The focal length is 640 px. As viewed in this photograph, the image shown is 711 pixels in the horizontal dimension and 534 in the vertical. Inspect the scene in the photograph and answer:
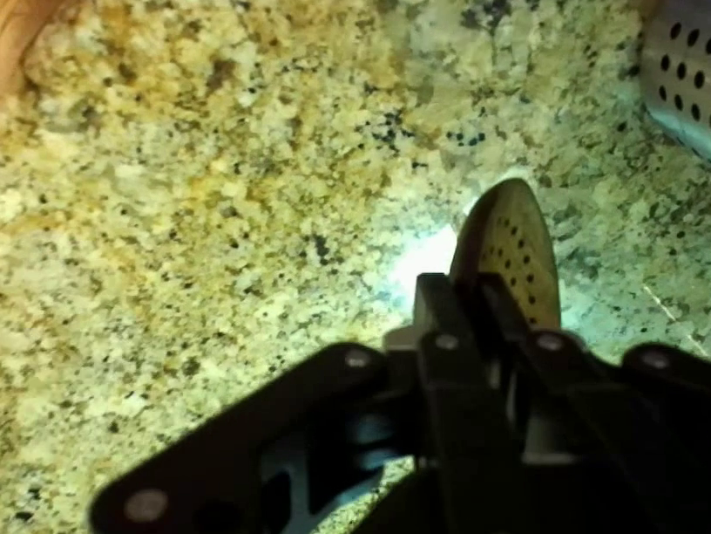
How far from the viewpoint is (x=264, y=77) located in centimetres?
33.0

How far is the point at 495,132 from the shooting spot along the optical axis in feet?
1.176

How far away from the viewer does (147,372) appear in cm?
42.6

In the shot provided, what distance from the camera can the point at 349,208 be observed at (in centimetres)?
37.5

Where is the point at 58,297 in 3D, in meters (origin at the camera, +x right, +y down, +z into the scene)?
(-0.181, 0.018, 0.389)

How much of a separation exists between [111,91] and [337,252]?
6.07 inches

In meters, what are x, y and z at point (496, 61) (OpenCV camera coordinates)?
(0.074, -0.108, 0.337)

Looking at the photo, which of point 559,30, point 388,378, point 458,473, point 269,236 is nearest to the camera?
point 458,473

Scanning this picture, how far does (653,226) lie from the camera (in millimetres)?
402

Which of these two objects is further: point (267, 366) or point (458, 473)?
point (267, 366)

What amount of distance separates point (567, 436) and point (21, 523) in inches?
20.42

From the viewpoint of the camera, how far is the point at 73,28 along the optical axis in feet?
1.011

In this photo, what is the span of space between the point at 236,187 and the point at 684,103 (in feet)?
0.767

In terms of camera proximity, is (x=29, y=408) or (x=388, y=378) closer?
(x=388, y=378)

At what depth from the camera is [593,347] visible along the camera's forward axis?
45.2 centimetres

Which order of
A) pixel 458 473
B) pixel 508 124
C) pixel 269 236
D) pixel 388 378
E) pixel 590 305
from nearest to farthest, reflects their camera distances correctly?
pixel 458 473
pixel 388 378
pixel 508 124
pixel 269 236
pixel 590 305

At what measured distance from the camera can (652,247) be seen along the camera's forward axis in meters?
0.411

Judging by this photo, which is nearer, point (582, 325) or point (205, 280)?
point (205, 280)

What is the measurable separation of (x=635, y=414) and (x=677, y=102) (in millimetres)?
272

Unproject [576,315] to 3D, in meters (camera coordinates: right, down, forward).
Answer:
(0.150, 0.033, 0.435)

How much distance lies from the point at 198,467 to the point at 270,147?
0.911 ft

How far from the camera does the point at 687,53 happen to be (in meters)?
0.299

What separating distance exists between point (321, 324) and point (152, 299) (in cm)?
10.8
